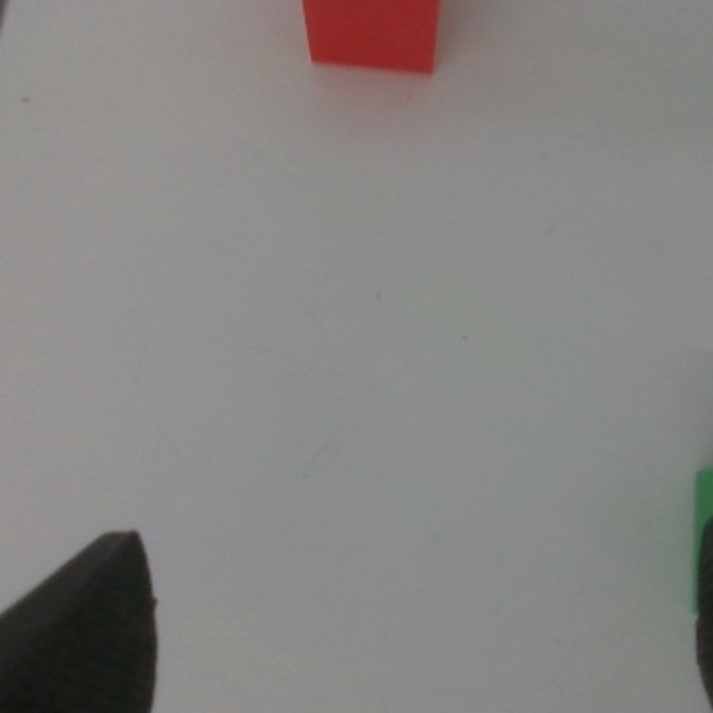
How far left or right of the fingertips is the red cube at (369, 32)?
left 1.7 centimetres

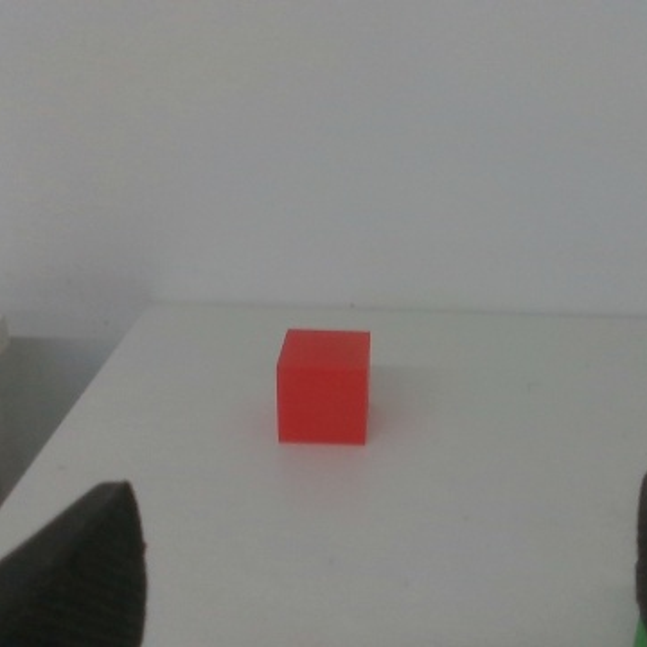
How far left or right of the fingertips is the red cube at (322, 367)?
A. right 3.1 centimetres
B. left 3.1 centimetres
B

